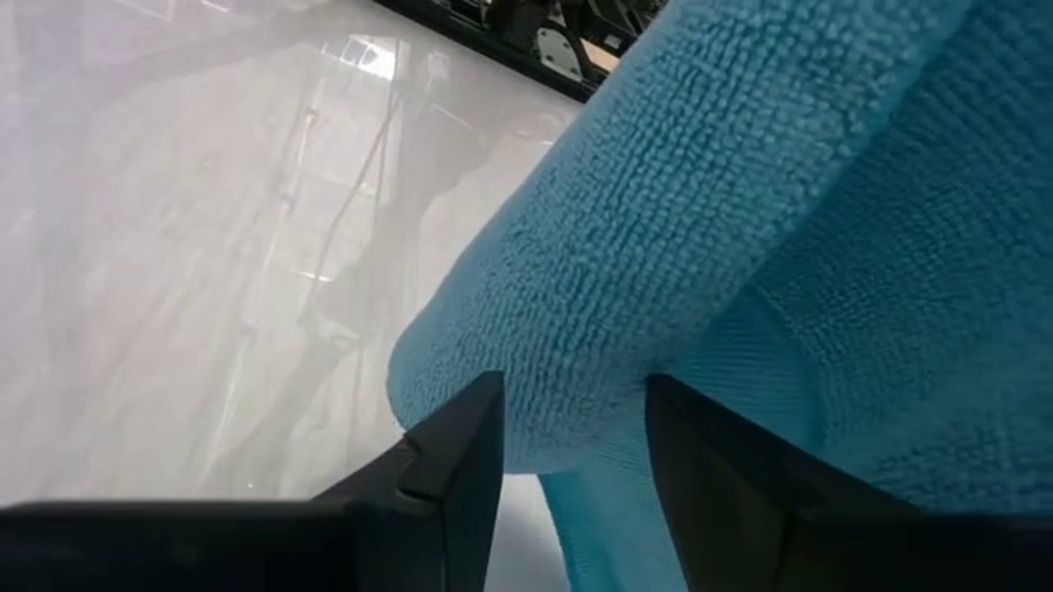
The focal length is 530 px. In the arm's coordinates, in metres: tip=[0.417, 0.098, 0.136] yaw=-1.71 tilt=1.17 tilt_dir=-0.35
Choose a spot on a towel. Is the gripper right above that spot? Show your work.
Towel: pixel (543, 331)
Going straight down, the gripper lands at: (581, 388)
Gap right in the image ≈ -0.011 m
Gap up in the image ≈ 0.008 m
Image right, in the arm's axes = (cos(yaw), sin(yaw)) = (cos(-1.71), sin(-1.71)) = (-0.139, -0.990)
Image up, in the arm's axes = (-sin(yaw), cos(yaw)) = (0.990, -0.139)
Move = gap right × image right + gap up × image up = -0.011 × (-0.139, -0.990) + 0.008 × (0.990, -0.139) = (0.009, 0.010) m
Target = tip + move = (0.417, 0.098) + (0.009, 0.010) = (0.426, 0.108) m
Length of the move = √(0.009² + 0.010²) = 0.013 m
Lined up (within 0.02 m)? 0.013 < 0.02, so yes
